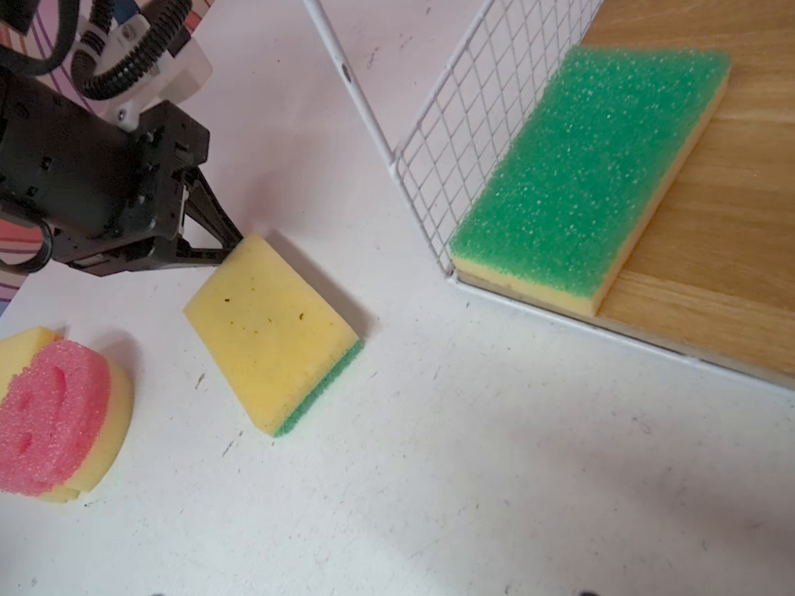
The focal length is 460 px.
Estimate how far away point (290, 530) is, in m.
0.234
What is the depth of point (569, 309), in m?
0.201
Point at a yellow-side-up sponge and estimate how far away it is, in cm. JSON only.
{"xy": [273, 323], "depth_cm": 26.9}
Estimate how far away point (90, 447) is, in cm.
30.4
